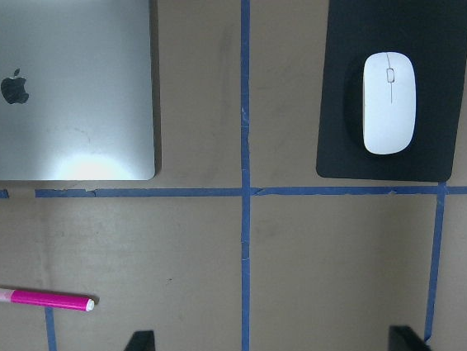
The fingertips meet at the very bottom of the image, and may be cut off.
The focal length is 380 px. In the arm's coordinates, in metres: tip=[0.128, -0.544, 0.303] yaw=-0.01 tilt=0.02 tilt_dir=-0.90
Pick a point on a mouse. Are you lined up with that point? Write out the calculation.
Mouse: at (389, 101)
Going straight down, the gripper lands at: (248, 218)
Gap right in the picture ≈ 0.157 m
Gap up in the picture ≈ 0.132 m
Picture right, in the arm's axes = (cos(yaw), sin(yaw)) = (cos(-0.01), sin(-0.01)) = (1.000, -0.010)
Picture up, in the arm's axes = (-sin(yaw), cos(yaw)) = (0.010, 1.000)
Move = gap right × picture right + gap up × picture up = 0.157 × (1.000, -0.010) + 0.132 × (0.010, 1.000) = (0.158, 0.130) m
Target = tip + move = (0.128, -0.544) + (0.158, 0.130) = (0.286, -0.414) m
Length of the move = √(0.158² + 0.130²) = 0.205 m
Lined up (within 0.02 m)? 0.205 ≥ 0.02, so no
